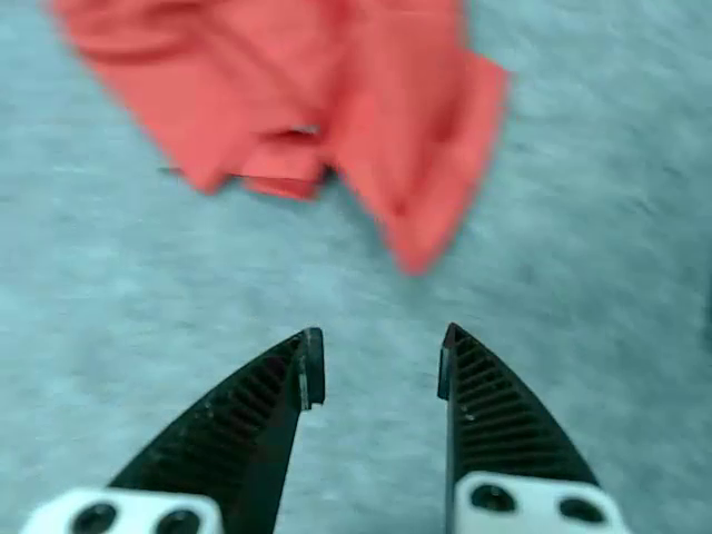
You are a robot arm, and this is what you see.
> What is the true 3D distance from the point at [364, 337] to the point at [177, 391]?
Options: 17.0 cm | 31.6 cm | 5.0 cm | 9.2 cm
9.2 cm
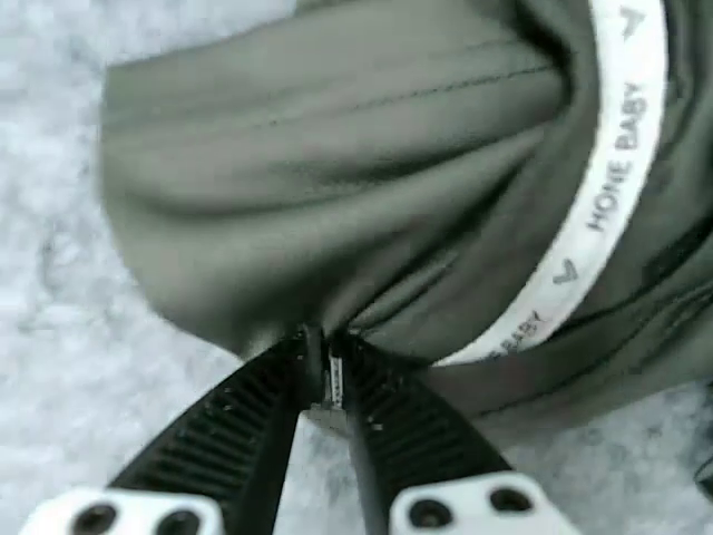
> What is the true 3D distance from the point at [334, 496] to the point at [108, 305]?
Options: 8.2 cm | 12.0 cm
8.2 cm
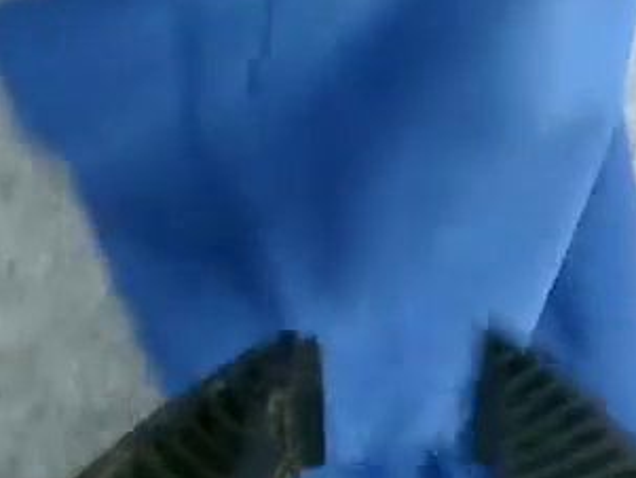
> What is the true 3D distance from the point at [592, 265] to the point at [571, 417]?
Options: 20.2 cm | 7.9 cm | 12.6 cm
12.6 cm
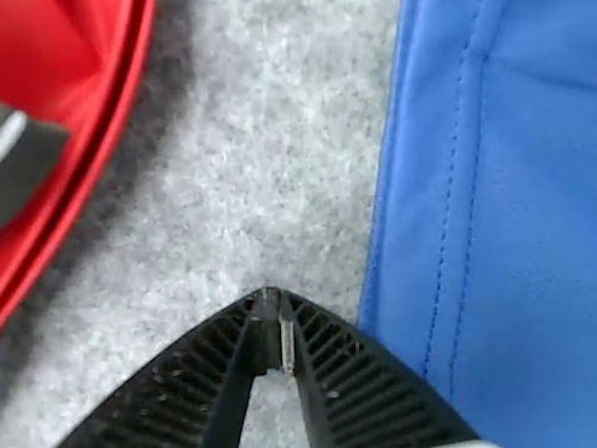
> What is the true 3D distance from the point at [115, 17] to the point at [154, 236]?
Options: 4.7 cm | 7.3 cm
4.7 cm
